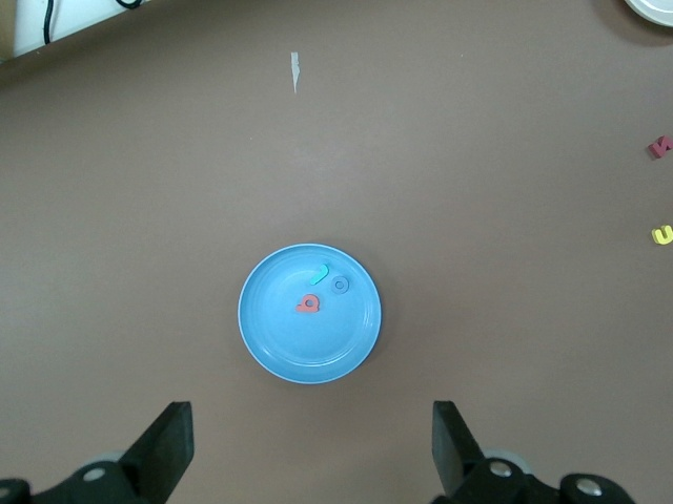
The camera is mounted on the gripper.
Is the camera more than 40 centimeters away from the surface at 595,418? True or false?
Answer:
True.
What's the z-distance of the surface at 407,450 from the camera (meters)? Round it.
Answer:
0.60 meters.
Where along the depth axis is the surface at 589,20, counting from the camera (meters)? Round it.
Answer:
0.55 meters.
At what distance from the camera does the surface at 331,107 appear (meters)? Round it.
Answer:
0.56 meters.
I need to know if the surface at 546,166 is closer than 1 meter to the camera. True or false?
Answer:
True.
